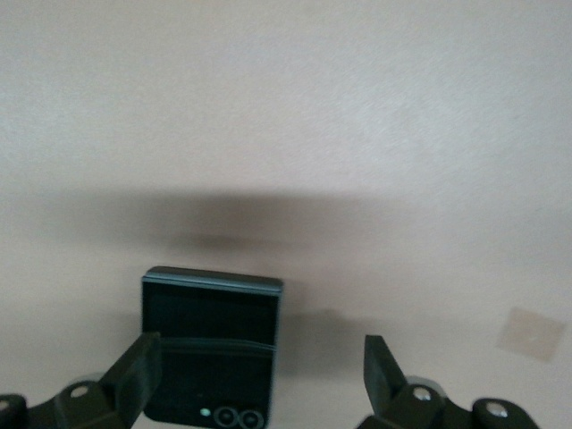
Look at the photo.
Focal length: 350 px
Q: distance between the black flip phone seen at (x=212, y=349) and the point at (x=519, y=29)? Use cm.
Approximately 21.7cm
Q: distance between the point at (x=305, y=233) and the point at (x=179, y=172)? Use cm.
Approximately 7.4cm
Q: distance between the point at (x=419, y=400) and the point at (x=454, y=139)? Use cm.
Approximately 12.6cm
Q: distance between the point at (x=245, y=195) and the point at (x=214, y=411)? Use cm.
Approximately 11.3cm
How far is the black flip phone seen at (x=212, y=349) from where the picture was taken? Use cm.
Approximately 17.4cm
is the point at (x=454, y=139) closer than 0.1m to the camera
No
